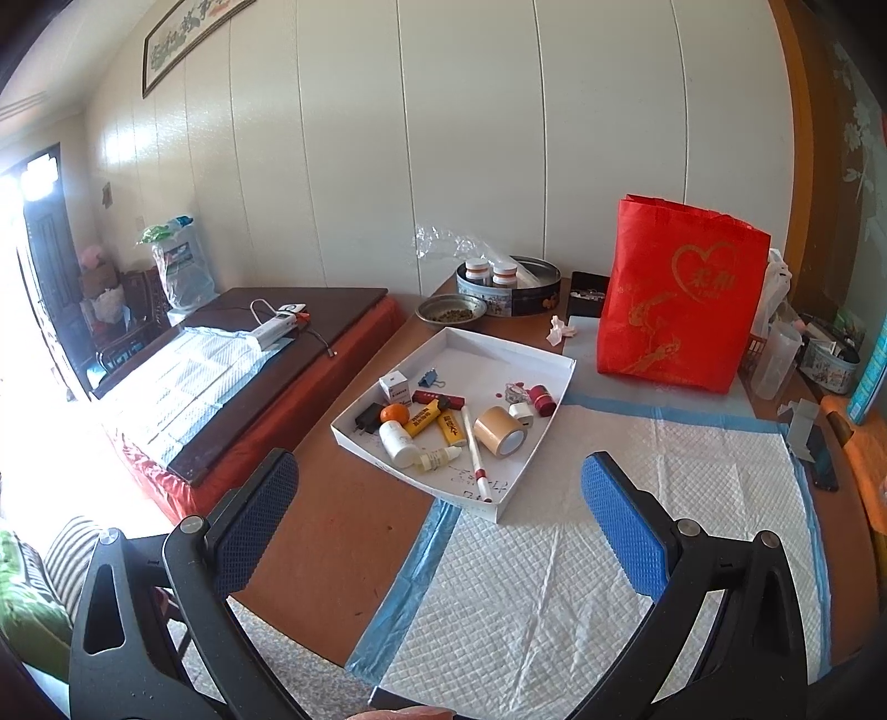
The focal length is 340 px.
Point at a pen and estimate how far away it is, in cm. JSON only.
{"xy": [475, 448], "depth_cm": 42.4}
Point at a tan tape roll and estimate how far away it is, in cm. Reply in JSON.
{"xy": [500, 431], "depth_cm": 40.1}
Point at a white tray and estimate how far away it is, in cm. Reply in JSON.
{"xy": [554, 359], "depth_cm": 54.0}
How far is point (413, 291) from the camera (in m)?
1.120
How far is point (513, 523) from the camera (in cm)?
34.2
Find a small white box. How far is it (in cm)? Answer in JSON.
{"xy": [395, 386], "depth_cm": 48.5}
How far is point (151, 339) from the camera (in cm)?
167.6
